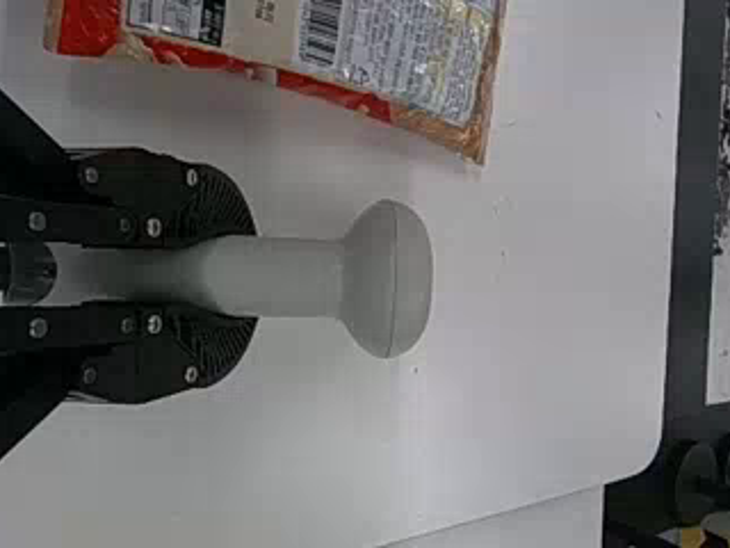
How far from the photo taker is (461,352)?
0.317 m

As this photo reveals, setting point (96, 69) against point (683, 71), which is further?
point (683, 71)

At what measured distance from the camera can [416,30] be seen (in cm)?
24.1

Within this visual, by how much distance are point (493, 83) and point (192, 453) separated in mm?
262

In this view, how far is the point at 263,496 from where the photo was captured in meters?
0.257

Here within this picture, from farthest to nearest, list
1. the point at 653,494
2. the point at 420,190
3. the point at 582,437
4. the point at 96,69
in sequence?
the point at 653,494 > the point at 582,437 > the point at 420,190 > the point at 96,69

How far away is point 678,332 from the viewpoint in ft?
5.882

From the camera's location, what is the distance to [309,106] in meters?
0.265

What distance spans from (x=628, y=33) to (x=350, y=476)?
411 mm

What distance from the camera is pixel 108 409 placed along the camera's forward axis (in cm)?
22.4

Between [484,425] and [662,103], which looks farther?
[662,103]

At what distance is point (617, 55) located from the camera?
392mm

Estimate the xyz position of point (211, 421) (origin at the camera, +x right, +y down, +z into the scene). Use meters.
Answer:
(-0.073, 0.071, 0.244)

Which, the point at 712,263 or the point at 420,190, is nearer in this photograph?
the point at 420,190

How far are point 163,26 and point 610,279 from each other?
354 millimetres

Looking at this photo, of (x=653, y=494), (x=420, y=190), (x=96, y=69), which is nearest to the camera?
(x=96, y=69)

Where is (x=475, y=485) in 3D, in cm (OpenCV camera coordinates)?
(7.4, 14.1, 32.5)

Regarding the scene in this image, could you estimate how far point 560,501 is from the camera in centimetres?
42.0

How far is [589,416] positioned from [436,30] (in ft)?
1.012

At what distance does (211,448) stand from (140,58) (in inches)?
6.95

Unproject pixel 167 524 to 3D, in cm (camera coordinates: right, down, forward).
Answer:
(-9.0, 11.5, 23.5)

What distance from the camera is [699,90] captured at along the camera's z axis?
1823mm

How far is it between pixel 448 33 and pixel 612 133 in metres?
0.211
